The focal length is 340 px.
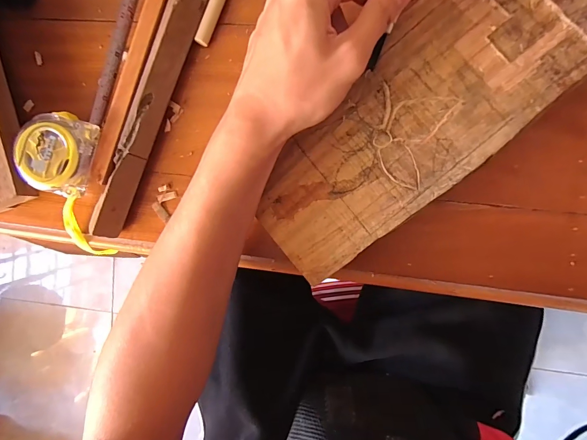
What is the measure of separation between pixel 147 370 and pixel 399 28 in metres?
0.291

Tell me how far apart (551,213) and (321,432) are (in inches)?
11.17

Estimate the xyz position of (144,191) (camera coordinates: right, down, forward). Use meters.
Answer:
(-0.138, -0.027, 0.305)

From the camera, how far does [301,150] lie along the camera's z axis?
0.836ft

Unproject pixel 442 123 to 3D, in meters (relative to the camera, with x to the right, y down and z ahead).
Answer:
(0.102, -0.067, 0.246)

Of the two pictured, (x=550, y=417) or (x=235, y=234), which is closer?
(x=235, y=234)

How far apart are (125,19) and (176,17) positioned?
0.165 ft

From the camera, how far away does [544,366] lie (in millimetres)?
985

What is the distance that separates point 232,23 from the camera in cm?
29.4

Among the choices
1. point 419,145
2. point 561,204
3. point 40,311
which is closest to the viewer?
point 419,145

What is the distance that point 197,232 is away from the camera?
0.698 ft

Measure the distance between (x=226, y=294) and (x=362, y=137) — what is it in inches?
6.00

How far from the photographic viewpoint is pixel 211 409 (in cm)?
39.7

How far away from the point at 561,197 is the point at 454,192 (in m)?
0.079

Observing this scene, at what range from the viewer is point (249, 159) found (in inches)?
8.15

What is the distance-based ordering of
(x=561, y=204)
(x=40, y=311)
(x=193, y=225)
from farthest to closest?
1. (x=40, y=311)
2. (x=561, y=204)
3. (x=193, y=225)

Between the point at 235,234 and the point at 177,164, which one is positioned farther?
the point at 177,164

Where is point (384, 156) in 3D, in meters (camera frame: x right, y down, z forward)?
(0.064, -0.046, 0.251)

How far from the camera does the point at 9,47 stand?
302 millimetres

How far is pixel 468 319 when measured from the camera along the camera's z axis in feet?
1.196

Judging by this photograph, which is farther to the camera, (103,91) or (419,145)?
(103,91)

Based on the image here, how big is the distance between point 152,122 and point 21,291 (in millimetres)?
1259

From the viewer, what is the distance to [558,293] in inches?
11.37
